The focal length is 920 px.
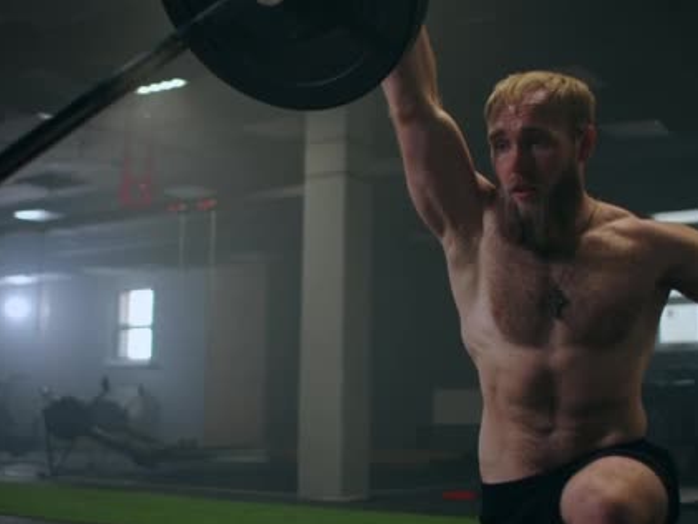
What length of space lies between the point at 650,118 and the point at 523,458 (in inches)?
275

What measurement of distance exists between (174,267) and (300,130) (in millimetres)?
5756

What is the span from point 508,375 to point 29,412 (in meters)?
14.2

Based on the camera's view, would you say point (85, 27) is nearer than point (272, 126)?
Yes

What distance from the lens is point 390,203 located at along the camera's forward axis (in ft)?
36.3

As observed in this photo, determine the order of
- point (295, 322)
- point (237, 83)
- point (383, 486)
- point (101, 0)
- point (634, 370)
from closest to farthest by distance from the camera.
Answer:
point (237, 83) → point (634, 370) → point (101, 0) → point (383, 486) → point (295, 322)

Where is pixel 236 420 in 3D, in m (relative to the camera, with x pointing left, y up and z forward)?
(1.58, -2.22, 12.84)

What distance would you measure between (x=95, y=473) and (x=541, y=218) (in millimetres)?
7655

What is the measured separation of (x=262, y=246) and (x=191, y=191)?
66.7 inches

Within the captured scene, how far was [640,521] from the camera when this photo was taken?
1.21 metres

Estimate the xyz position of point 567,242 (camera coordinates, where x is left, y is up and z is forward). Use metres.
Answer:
(-0.35, 0.03, 1.49)

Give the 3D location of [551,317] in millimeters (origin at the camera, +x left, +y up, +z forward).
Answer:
(-321, -88, 1462)

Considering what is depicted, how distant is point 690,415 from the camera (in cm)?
905

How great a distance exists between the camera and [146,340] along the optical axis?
13.9m

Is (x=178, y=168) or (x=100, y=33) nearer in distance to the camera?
(x=100, y=33)

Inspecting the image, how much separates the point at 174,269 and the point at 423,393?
4.11 m

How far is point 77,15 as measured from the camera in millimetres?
6018

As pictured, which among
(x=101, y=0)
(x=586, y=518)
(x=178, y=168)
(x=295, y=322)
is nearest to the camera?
(x=586, y=518)

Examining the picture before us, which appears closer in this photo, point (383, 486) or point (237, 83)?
point (237, 83)

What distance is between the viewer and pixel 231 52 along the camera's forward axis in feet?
3.10

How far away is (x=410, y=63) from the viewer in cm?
139

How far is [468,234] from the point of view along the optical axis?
158cm

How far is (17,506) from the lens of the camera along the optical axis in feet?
18.6
